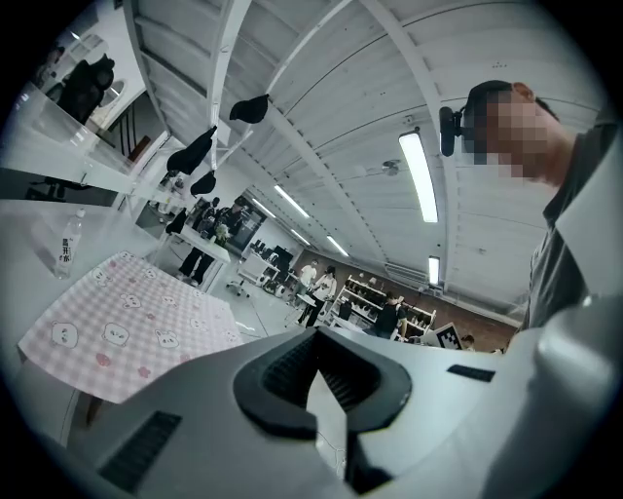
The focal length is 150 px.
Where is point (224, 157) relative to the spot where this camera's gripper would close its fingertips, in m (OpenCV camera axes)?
(-0.880, -0.978, 1.060)

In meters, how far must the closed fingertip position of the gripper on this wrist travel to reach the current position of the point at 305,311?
3.428

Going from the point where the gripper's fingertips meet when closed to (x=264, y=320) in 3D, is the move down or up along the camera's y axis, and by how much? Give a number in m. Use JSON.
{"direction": "down", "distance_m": 1.160}

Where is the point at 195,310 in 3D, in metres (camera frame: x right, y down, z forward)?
(-0.573, 0.285, 0.574)

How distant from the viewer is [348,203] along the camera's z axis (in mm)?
2835

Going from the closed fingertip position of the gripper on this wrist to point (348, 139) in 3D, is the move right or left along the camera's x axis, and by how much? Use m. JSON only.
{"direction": "right", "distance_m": 0.477}

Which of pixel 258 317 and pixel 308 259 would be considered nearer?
pixel 258 317

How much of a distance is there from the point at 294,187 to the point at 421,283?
13.949ft

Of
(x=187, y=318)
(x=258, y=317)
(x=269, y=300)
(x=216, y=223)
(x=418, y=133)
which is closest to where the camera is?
(x=187, y=318)

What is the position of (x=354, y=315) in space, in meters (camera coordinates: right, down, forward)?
(1.225, 1.889, 4.091)

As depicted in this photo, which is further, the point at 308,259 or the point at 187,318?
the point at 308,259

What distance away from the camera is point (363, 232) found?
3.319 metres

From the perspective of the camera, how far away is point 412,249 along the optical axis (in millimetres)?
2930

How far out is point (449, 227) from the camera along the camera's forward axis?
1625 millimetres

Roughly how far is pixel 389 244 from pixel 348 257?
1.488 metres

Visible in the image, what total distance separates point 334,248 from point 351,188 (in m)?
2.274

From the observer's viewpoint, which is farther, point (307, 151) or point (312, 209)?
point (312, 209)

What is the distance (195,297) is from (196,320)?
0.191 m

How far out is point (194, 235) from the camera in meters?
1.459

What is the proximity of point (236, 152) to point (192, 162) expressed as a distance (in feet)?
13.231

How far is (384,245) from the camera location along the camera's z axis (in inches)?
137.49

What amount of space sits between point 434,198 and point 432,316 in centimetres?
304.6

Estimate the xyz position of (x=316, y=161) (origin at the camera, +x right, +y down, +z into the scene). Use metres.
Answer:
(0.057, -1.547, 2.288)

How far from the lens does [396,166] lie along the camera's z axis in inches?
51.41

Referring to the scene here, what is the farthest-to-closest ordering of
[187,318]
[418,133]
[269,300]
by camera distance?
[269,300]
[418,133]
[187,318]

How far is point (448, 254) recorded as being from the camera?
205.0 centimetres

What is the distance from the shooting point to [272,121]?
69.72 inches
